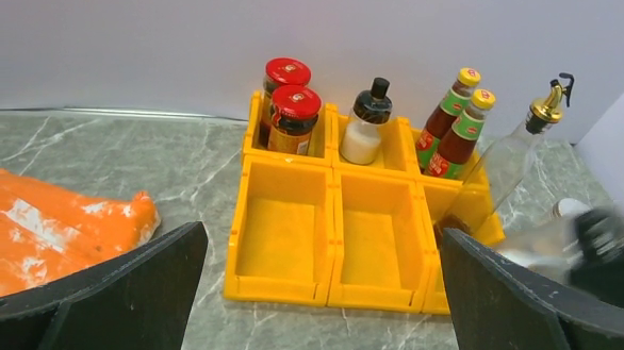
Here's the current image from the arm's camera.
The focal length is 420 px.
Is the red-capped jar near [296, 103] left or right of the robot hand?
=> Left for the red-capped jar near [296, 103].
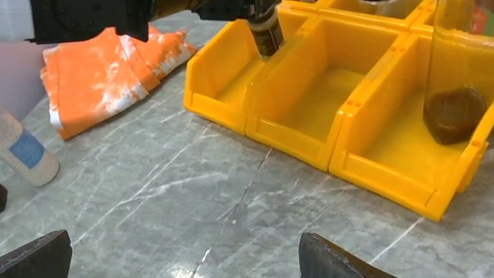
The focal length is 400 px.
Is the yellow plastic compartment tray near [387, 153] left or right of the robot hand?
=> Right for the yellow plastic compartment tray near [387, 153].
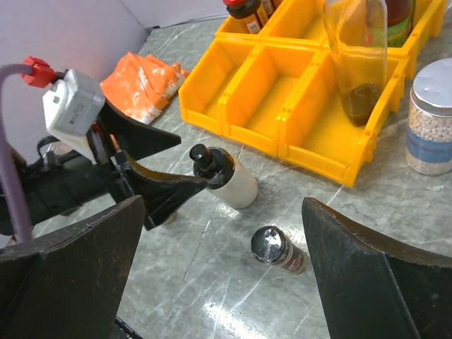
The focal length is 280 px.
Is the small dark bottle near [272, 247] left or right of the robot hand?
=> Right for the small dark bottle near [272, 247].
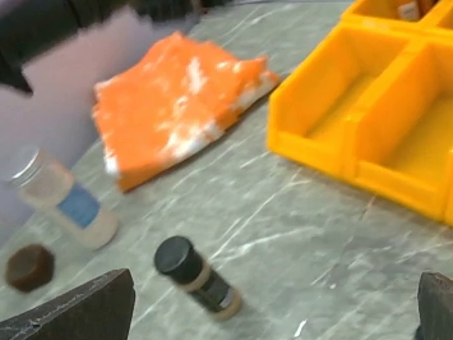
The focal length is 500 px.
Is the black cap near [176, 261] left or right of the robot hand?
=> Left for the black cap near [176, 261].
